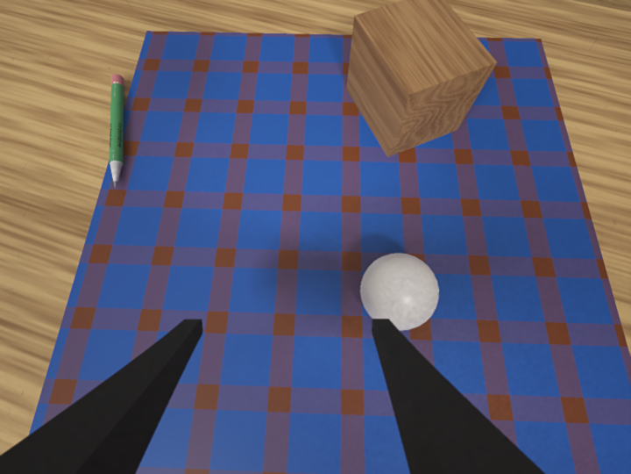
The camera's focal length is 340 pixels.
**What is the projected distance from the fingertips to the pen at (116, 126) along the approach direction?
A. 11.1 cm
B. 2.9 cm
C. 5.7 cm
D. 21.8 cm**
A

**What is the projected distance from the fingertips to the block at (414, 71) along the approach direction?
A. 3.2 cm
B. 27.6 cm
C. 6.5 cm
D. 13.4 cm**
C

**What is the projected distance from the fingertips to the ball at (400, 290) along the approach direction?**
1.2 cm

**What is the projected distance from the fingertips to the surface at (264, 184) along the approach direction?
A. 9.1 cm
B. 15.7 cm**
A

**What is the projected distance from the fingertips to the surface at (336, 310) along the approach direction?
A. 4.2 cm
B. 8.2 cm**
A

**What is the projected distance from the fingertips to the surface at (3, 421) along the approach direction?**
1.4 cm

